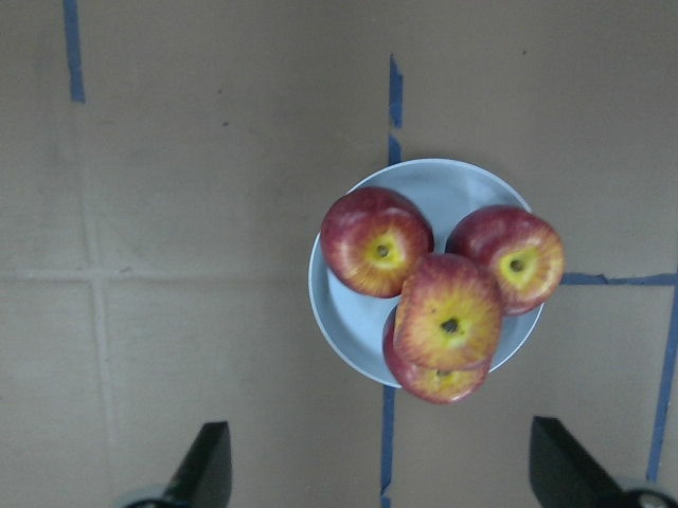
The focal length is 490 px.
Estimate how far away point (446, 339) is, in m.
0.28
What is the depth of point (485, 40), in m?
0.35
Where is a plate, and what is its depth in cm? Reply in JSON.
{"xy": [446, 187], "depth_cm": 36.8}
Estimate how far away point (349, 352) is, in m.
0.39
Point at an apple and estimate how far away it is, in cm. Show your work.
Location: (375, 232)
Edge pixels: (341, 280), (404, 197)
Size in the image = √((404 - 341)² + (280 - 197)²) = 104 px
True size ≈ 6.8 cm
Depth = focal length · true size / size in the image = 490 · 6.8 / 104 = 32.0 cm
